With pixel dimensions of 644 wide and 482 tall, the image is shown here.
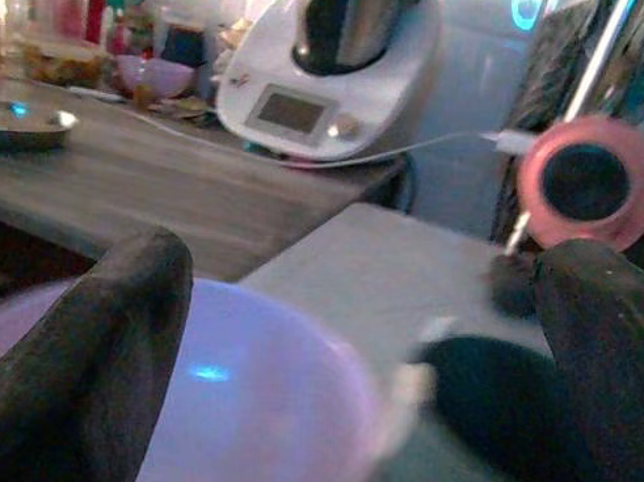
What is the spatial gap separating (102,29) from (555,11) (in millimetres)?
830

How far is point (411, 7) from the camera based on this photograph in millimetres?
794

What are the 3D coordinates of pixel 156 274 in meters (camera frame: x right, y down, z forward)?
(-0.025, 0.005, 0.080)

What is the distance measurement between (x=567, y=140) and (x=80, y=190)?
49.9 cm

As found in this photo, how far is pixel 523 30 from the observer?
33.77 inches

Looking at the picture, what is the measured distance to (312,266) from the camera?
1.557 feet

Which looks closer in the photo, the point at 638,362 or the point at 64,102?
the point at 638,362

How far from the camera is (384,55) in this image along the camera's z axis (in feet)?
2.578

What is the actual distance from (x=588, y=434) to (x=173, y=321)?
0.221 feet

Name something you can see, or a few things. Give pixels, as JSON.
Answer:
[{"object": "purple bowl", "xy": [231, 432]}]

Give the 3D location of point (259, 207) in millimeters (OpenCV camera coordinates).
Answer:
(-72, -38, 595)

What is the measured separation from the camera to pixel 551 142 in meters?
0.555

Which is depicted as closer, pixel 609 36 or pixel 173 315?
pixel 173 315

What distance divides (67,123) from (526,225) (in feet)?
1.861

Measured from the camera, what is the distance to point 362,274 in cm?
48.2

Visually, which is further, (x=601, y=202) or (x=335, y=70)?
(x=335, y=70)

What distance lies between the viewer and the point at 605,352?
0.249 ft

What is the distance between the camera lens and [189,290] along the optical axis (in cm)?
9.5
